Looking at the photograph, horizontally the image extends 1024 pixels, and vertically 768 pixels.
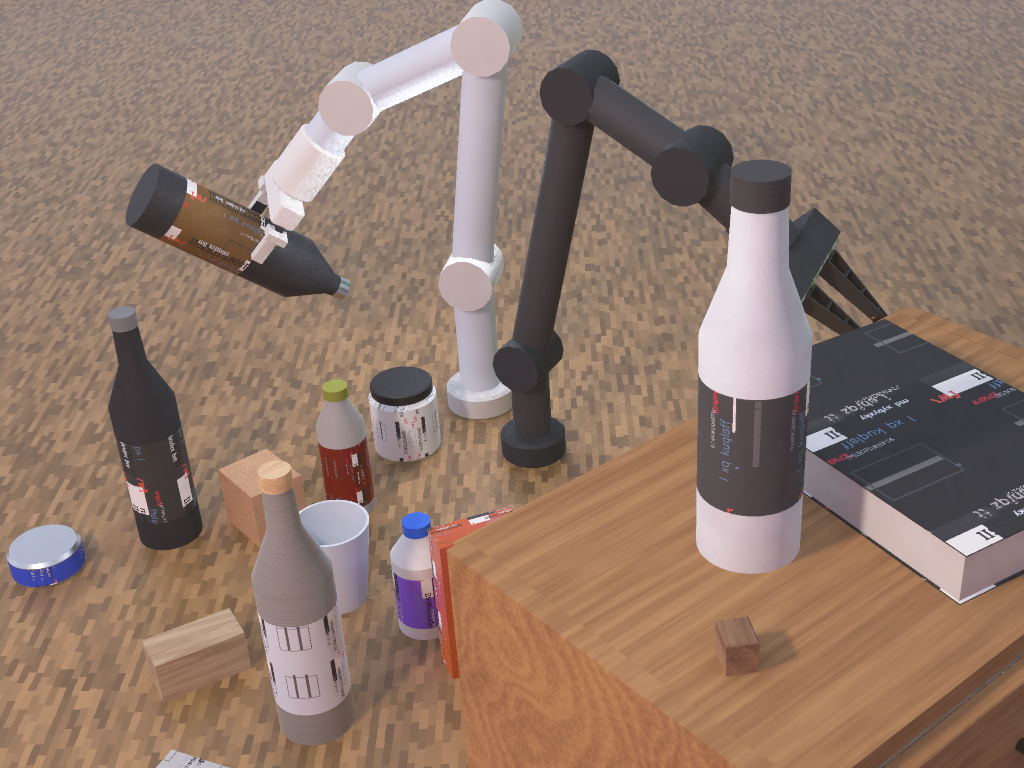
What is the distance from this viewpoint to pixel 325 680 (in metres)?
1.303

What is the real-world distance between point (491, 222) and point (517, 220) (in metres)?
0.703

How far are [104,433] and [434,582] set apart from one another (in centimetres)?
70.0

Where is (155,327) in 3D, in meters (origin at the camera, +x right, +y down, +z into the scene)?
(-0.561, -0.089, 2.139)

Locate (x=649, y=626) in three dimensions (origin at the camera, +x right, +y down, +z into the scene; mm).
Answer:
(75, 131, 737)

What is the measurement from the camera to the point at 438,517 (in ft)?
5.428

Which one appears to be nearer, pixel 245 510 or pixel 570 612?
pixel 570 612

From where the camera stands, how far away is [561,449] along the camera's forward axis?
1740 millimetres

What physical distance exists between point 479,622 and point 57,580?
0.926 metres

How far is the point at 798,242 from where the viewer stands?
1408 millimetres

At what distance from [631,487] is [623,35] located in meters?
2.690

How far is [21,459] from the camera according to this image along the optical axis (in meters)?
1.825

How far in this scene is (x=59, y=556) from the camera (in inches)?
61.88

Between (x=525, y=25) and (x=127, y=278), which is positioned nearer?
(x=127, y=278)

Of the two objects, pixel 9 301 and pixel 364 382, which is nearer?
pixel 364 382

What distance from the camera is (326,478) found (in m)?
1.641

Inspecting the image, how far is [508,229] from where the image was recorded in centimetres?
238.7
